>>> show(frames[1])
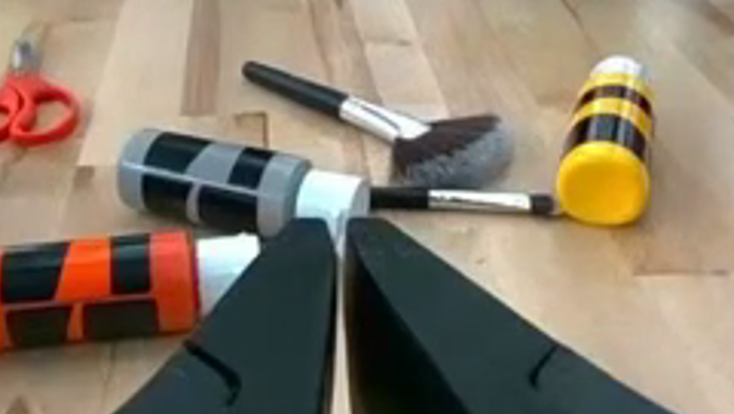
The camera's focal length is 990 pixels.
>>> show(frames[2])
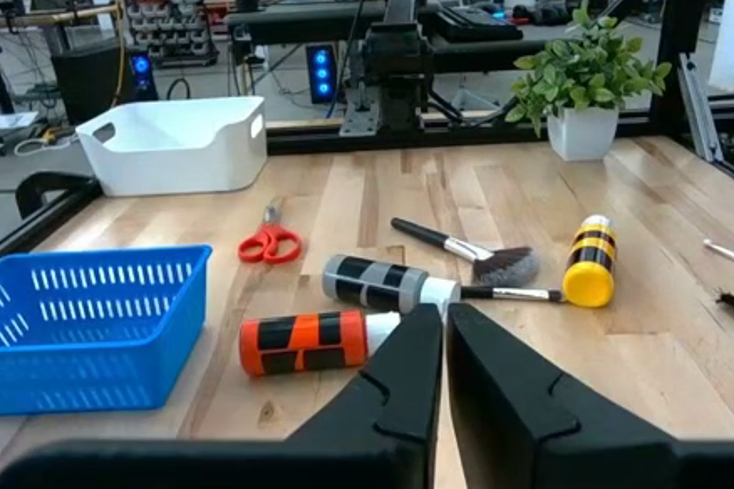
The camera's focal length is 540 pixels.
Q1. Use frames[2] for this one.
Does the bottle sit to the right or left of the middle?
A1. right

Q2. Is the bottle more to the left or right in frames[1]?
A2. right

